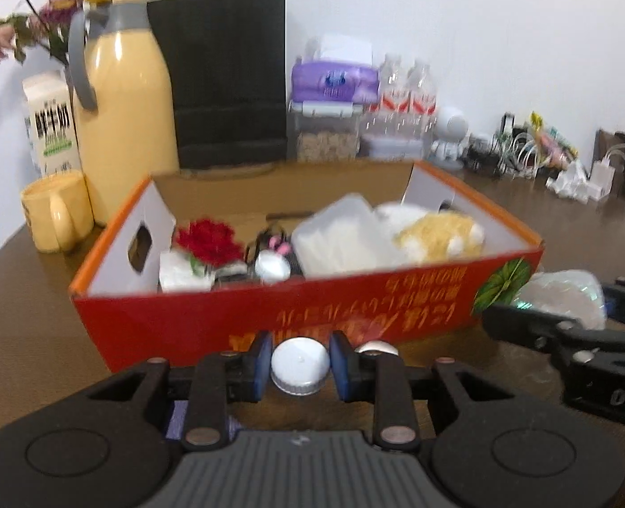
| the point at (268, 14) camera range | 41.0 centimeters |
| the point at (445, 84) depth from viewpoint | 63.4 centimeters |
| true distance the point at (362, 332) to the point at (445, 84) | 66.0 centimeters |
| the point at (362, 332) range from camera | 20.9 centimeters |
